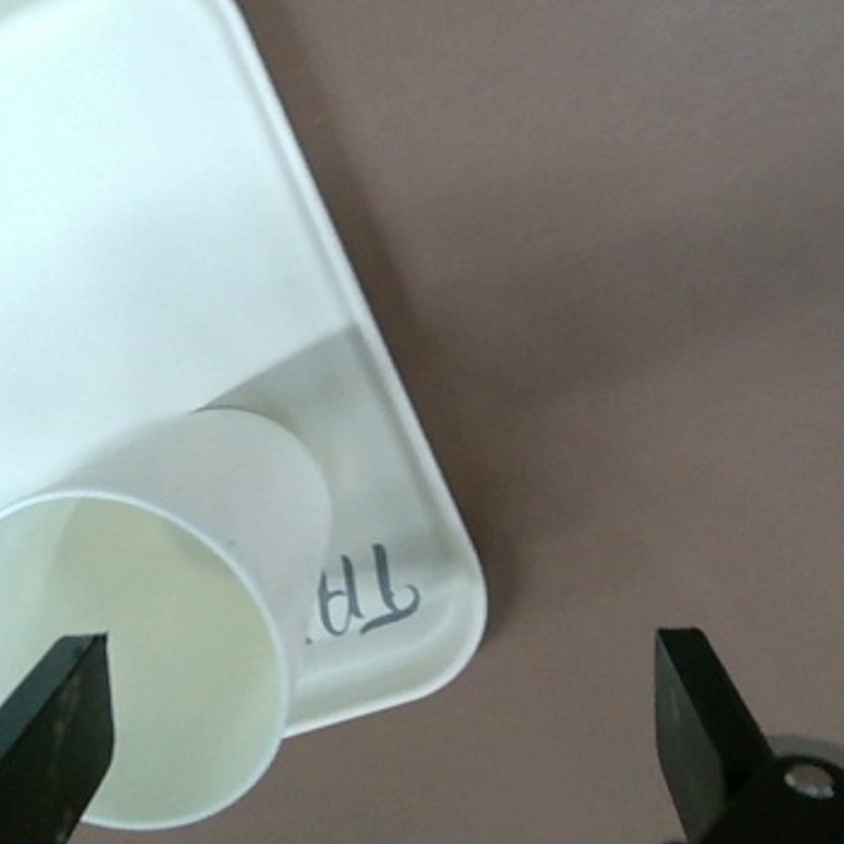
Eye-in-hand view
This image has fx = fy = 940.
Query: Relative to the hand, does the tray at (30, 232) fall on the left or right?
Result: left
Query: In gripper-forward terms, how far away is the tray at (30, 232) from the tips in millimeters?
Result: 100
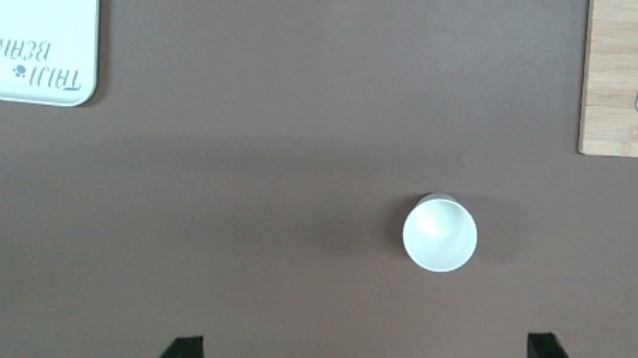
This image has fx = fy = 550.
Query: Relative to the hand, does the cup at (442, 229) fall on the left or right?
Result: right
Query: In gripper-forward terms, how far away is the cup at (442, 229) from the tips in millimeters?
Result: 395
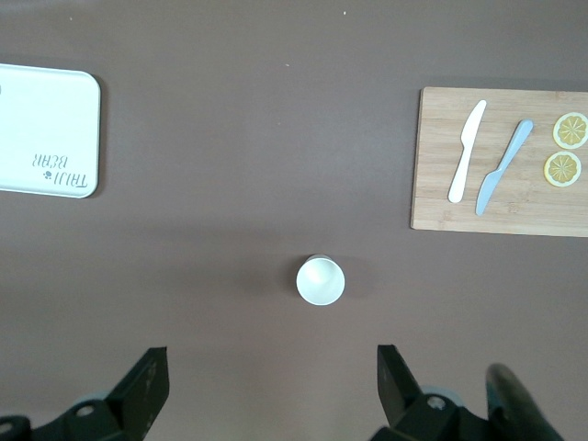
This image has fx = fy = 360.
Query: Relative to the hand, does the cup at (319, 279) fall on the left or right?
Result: right
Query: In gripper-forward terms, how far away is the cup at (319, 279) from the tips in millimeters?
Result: 395
